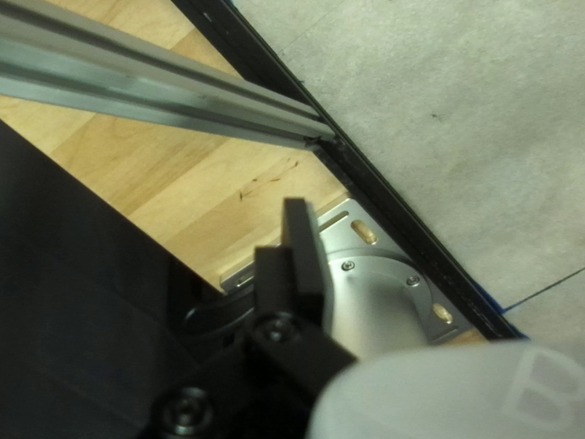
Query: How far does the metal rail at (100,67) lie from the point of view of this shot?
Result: Depth: 16cm.
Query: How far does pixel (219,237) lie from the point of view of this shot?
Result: Depth: 45cm.
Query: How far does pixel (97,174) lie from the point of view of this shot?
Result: Depth: 40cm.
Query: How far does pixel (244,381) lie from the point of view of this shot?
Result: Depth: 10cm.
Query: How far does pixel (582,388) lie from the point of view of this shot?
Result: Depth: 8cm.
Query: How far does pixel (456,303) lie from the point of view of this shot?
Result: Depth: 50cm.
